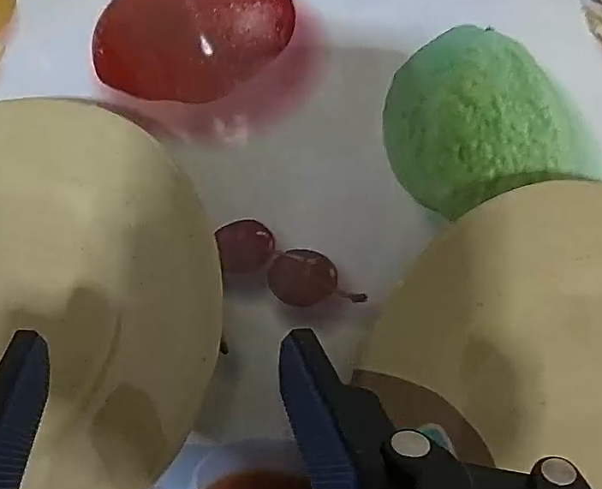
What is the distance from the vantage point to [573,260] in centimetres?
14.0

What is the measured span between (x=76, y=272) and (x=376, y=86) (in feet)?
0.40

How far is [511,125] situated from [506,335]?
0.08 m

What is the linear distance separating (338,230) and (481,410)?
0.221 ft

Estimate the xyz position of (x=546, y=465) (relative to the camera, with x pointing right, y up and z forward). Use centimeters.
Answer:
(4.5, -3.8, 8.0)

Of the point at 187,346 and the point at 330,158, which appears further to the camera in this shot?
the point at 330,158

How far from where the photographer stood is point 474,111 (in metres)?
0.18

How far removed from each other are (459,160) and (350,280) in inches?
2.25

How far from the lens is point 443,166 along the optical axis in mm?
169

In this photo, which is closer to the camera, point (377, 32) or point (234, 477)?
point (234, 477)

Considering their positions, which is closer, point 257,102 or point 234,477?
point 234,477

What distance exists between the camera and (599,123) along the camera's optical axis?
17.9 cm

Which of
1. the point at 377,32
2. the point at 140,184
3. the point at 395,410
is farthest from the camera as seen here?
the point at 377,32

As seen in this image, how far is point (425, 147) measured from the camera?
0.565ft

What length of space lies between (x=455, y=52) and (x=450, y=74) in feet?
0.04

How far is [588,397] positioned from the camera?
0.13m

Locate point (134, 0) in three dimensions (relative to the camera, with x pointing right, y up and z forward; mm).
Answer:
(-69, 107, 205)

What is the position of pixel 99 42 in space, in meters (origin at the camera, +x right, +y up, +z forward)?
(-0.080, 0.084, 0.193)

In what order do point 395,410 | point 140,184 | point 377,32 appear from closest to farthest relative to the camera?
point 395,410 < point 140,184 < point 377,32

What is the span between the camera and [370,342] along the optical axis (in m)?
0.12

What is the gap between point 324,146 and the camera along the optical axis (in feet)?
0.56

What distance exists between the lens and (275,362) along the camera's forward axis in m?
0.14

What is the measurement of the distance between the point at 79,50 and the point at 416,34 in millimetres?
138
